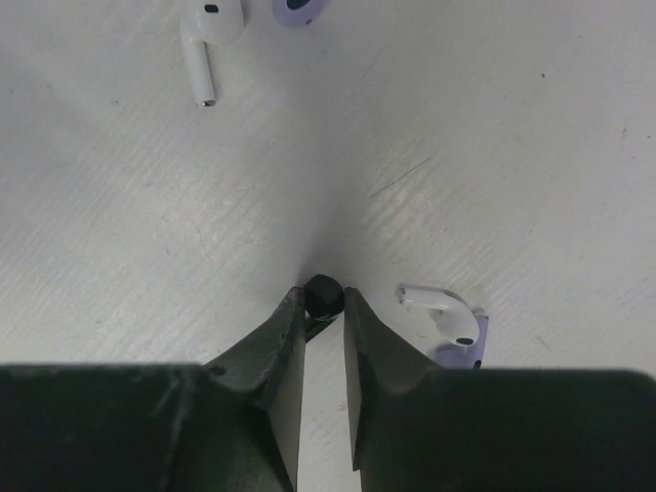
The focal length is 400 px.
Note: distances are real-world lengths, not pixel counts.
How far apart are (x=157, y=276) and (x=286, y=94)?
80 mm

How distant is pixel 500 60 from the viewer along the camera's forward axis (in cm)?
12.2

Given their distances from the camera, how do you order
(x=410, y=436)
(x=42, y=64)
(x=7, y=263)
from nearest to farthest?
(x=410, y=436) → (x=42, y=64) → (x=7, y=263)

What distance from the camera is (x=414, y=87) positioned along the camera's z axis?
0.12 m

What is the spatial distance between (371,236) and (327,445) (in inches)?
4.13

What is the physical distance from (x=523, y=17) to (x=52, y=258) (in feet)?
0.58

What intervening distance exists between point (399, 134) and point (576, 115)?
0.06 metres

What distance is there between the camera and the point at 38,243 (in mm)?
141

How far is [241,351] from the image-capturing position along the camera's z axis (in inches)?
3.40

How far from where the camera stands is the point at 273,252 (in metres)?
0.14

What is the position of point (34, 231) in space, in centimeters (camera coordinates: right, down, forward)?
(-10.4, -0.6, 13.9)

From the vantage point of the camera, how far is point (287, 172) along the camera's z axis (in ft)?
0.44

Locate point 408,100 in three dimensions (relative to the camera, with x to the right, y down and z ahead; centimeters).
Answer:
(2.5, -4.7, 12.6)

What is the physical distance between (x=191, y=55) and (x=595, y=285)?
0.17 m

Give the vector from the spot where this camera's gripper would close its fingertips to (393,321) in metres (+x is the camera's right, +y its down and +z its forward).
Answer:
(0.027, 0.011, 0.008)

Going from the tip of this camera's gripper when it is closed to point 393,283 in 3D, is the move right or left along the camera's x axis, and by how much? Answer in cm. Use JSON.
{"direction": "right", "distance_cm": 2.5}

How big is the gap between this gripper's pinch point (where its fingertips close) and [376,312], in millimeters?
22

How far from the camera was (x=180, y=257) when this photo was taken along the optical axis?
14.4cm

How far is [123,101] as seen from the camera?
0.404 ft

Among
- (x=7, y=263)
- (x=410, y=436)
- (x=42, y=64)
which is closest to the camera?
(x=410, y=436)

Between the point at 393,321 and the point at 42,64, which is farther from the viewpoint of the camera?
the point at 393,321

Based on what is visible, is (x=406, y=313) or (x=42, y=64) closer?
(x=42, y=64)

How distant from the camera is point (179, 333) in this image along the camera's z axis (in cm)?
15.7

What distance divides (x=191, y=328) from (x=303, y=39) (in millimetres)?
112

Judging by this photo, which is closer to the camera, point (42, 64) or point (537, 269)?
point (42, 64)

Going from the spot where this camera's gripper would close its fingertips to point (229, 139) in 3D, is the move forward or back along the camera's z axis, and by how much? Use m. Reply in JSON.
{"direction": "back", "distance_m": 0.021}

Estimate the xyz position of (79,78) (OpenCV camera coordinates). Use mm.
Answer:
(-76, -52, 120)
